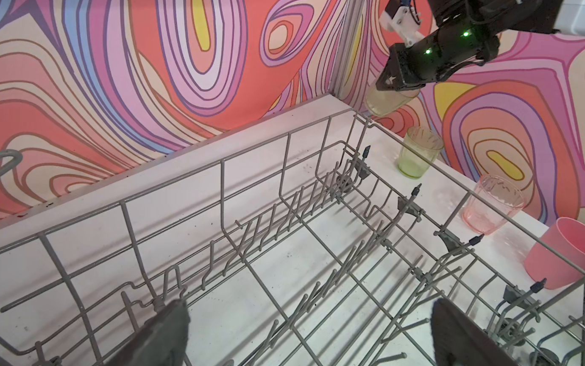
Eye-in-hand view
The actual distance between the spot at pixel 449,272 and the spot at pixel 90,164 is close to 62.2 centimeters.
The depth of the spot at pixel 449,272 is 44.5 centimeters.
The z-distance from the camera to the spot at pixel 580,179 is 57.5 centimeters.
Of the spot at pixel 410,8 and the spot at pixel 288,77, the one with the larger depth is the spot at pixel 288,77.
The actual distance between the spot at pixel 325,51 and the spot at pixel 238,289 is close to 66.1 centimeters.
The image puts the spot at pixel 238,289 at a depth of 41.9 centimeters.
